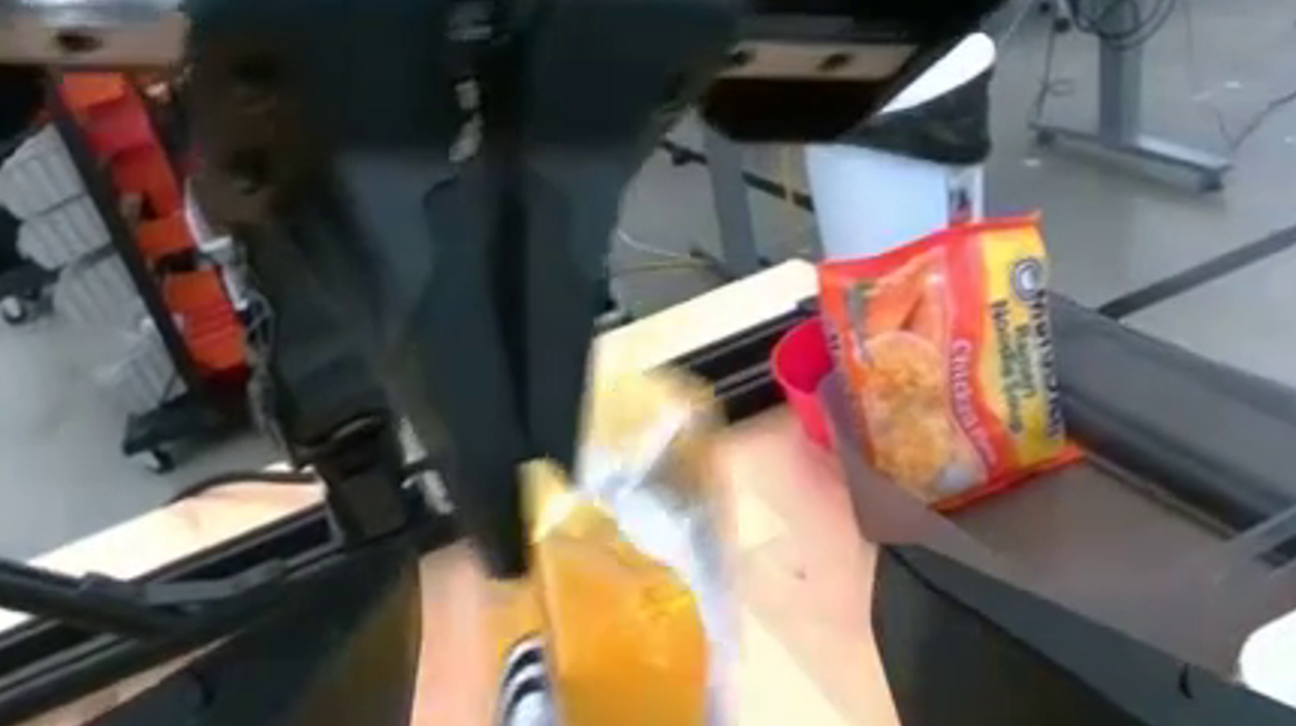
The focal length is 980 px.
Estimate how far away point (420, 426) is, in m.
0.133
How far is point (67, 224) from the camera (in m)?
2.447
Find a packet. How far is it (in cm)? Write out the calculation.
Position in the image: (929, 305)
Opposite edges: (851, 396), (1051, 339)
Span in the image = √((1051 - 851)² + (396 - 339)²) = 208 px
Physical span ≈ 10.4 cm
Distance = focal length × physical span / span in the image = 980 × 10.4 / 208 = 49.0 cm
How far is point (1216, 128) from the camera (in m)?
2.869
